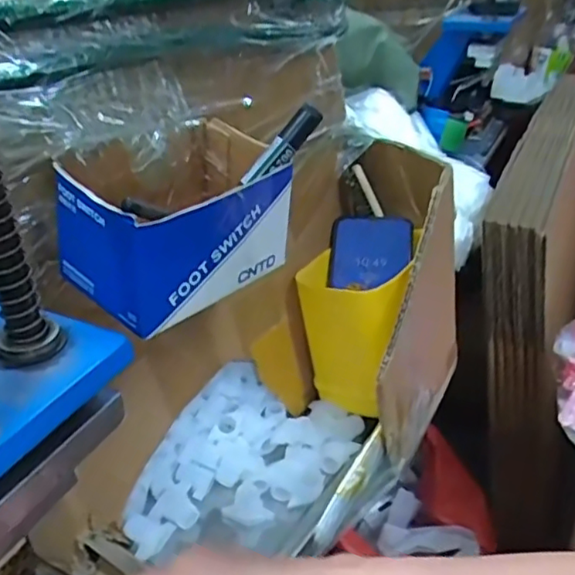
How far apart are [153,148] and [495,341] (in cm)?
64.7

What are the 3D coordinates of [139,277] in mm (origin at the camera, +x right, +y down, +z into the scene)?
(-76, -5, 317)

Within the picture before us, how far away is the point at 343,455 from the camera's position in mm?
517

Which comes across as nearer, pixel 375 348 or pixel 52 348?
pixel 52 348

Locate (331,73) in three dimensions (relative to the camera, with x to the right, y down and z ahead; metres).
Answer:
(0.041, -0.199, 0.572)

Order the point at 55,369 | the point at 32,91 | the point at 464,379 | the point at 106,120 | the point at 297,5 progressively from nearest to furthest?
the point at 55,369 < the point at 32,91 < the point at 106,120 < the point at 297,5 < the point at 464,379

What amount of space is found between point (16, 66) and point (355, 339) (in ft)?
1.083

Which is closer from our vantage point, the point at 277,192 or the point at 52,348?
the point at 52,348

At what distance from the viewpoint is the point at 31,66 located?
0.319 meters

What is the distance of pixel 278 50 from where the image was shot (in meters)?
0.482

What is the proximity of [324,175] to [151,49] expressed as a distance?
23.6 cm

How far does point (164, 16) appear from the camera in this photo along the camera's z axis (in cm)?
38.6

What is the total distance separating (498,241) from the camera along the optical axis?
767 mm

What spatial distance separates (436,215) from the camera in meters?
0.507

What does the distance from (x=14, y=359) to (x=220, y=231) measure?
12.3 centimetres

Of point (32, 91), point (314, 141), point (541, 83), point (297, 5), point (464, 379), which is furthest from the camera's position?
point (541, 83)

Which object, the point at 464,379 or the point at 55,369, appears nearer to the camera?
the point at 55,369

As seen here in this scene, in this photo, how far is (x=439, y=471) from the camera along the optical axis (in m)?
0.969

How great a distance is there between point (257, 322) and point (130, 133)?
0.206 metres

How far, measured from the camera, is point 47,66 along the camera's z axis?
32.7cm

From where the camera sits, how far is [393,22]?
1313 mm

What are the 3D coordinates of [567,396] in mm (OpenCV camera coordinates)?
(330, 128, 726)

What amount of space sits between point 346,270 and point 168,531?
10.92 inches
